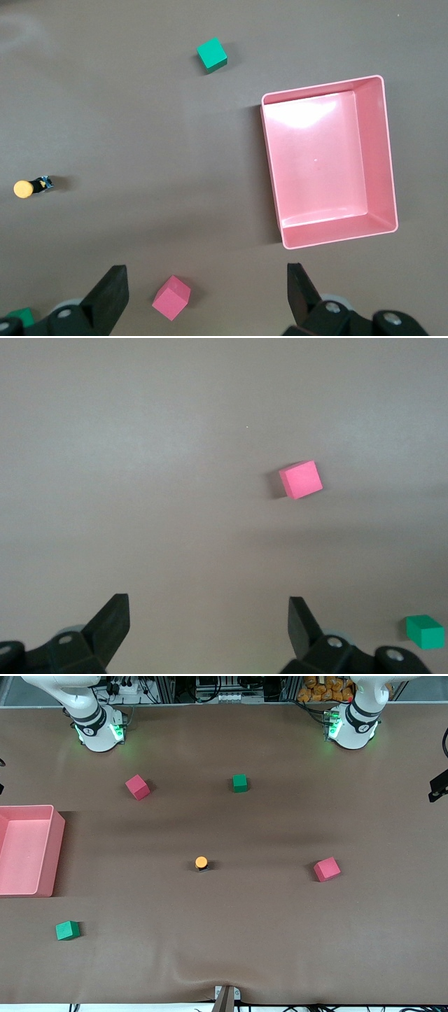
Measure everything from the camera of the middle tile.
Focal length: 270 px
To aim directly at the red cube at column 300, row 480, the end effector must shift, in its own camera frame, up.
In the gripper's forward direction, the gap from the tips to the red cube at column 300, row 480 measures 0.37m.
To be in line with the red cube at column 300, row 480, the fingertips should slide 0.16m to the right.
